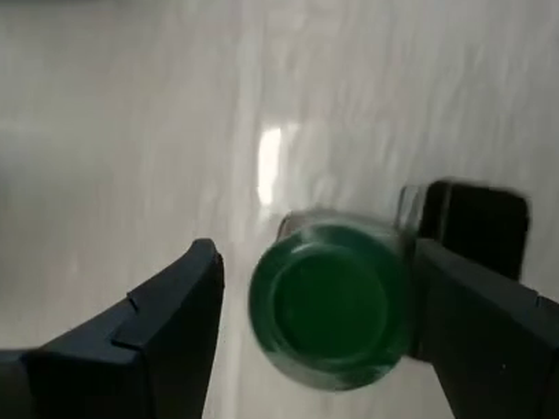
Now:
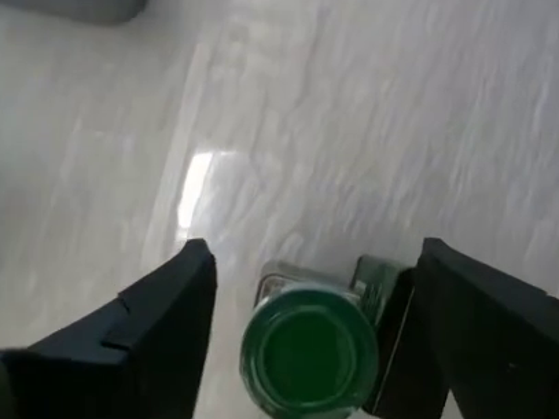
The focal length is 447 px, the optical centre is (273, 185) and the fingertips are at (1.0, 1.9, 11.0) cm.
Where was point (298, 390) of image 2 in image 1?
[319, 346]
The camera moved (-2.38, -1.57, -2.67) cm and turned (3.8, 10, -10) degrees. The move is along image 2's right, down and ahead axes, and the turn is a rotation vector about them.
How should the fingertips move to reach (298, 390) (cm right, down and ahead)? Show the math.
Same point in image 1: (319, 346)
Lens distortion: small
Without the rotation = (319, 346) rotated by (-3.8, -10, 10) degrees = (209, 380)
Shift in x = 209 - 298 = -89 px
Pixels from centre = 209 - 273 = -64 px
Depth = (focal length * move right - pixels from centre * move ahead) / shift = (447 * (-2.38) - (-64) * (-2.67)) / (-89) = (-1063.86 - 170.88) / (-89) = -1234.74 / (-89) = 13.9 cm
Right of the camera = (x - centre x) * depth / focal length = (298 - 273) * 13.9 / 447 = 0.8 cm
Down from the camera = (y - centre y) * depth / focal length = (390 - 185) * 13.9 / 447 = 6.4 cm
Offset = (right, down, depth) - fingertips = (0.8, 6.4, 13.9) - (1.0, 1.9, 11.0) = (-0.2, 4.5, 2.9) cm
Is that point where the fingertips would close? no
